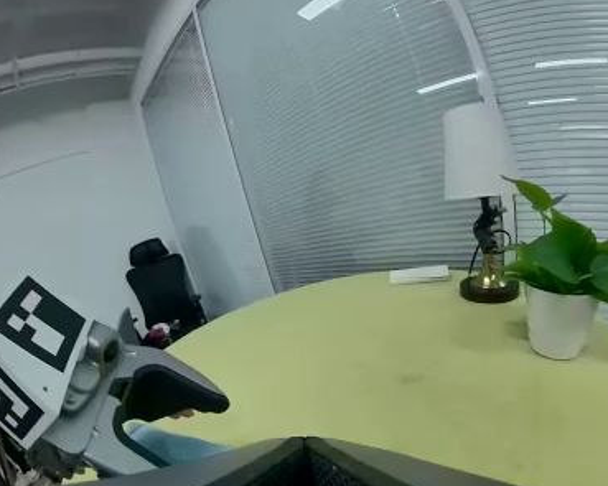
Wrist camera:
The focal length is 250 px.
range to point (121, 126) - 1990 mm
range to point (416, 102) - 699 mm
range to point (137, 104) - 1974 mm
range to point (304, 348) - 431 mm
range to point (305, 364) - 373 mm
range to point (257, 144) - 1170 mm
